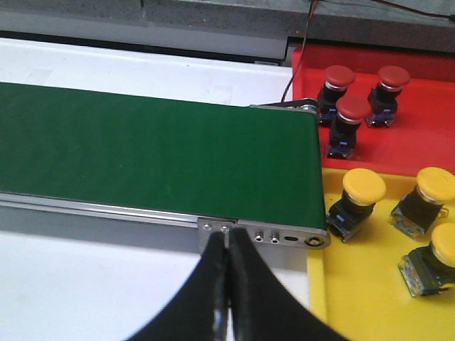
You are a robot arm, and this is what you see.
Prompt: To shove the red tray located at column 419, row 141 toward the middle of the image, which side of it do you press on, right or left?
Response: Right.

Prompt: To centre the yellow tray located at column 359, row 293 in the photo, should the camera be panned right or left?
Response: Right.

